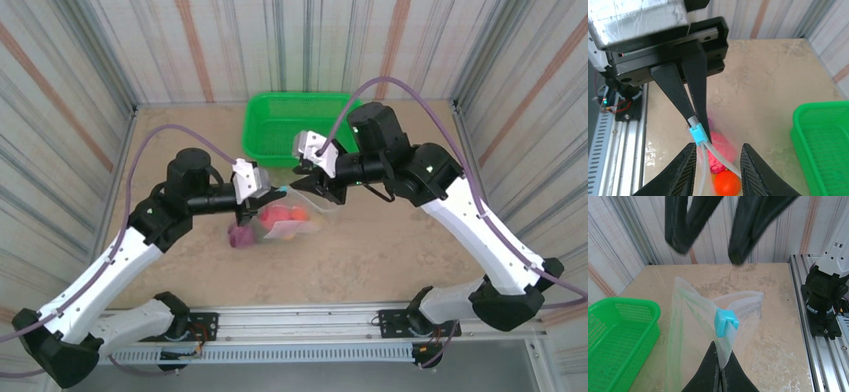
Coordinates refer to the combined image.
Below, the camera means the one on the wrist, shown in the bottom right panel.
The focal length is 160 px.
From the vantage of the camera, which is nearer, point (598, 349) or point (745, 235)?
point (745, 235)

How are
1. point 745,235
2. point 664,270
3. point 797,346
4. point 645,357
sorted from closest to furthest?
point 745,235 → point 797,346 → point 645,357 → point 664,270

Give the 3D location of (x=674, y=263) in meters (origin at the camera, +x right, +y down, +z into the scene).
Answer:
(-0.235, -0.165, 0.883)

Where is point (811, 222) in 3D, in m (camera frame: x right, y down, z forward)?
(0.367, -0.272, 0.611)

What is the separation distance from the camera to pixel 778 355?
15.85 inches

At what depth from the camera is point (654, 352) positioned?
1.512ft

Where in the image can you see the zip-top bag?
(685,351)

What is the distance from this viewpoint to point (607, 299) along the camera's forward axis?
0.52 meters

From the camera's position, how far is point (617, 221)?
70.3 centimetres

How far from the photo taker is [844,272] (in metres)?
0.34

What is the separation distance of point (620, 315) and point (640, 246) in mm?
423

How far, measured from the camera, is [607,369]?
1.447 feet

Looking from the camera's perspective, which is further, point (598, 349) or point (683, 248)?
point (598, 349)

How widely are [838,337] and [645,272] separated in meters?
0.81

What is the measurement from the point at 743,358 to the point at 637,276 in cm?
64.2

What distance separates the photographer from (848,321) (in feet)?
1.44

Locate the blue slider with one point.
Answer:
[725, 322]

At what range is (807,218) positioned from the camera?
1.984ft

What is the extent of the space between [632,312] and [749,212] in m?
0.56
